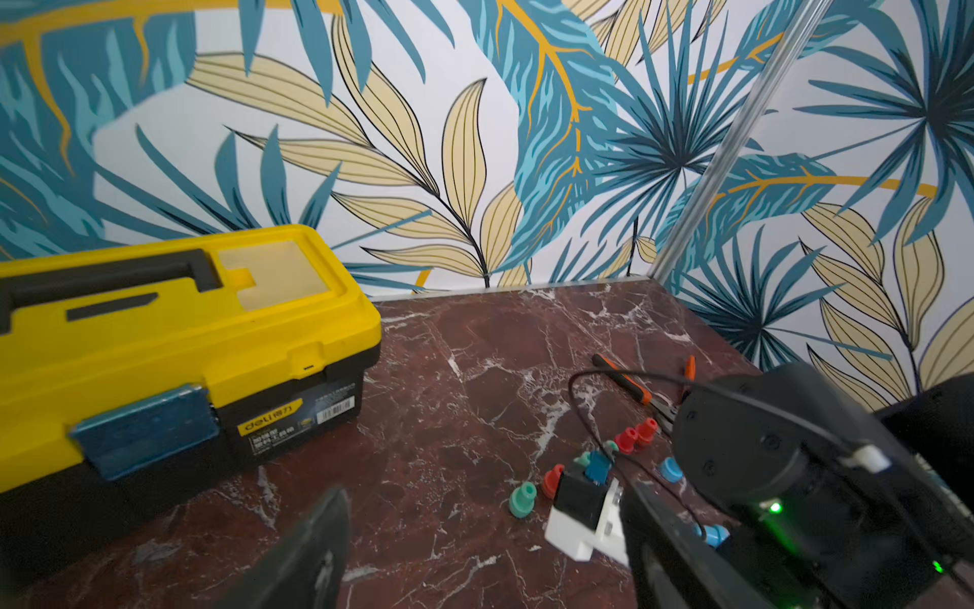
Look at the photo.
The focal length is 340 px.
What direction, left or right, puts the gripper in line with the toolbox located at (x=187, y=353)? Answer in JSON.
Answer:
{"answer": "left"}
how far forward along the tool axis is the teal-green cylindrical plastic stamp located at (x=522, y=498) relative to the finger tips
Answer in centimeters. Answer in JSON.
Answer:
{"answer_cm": 17.9}
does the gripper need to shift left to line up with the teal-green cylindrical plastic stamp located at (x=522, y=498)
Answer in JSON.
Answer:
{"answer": false}
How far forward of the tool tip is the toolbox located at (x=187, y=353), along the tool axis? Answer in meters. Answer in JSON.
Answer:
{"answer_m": 0.137}
